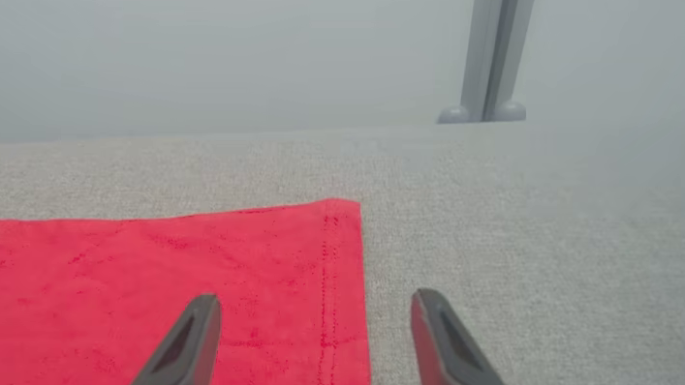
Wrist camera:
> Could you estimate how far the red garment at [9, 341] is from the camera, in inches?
6.8 in
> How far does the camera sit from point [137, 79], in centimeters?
61.0 cm
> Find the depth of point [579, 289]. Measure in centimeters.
20.1 cm
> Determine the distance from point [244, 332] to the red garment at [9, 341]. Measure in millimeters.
93 mm
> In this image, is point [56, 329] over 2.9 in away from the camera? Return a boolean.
True
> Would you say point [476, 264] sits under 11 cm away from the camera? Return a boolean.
False
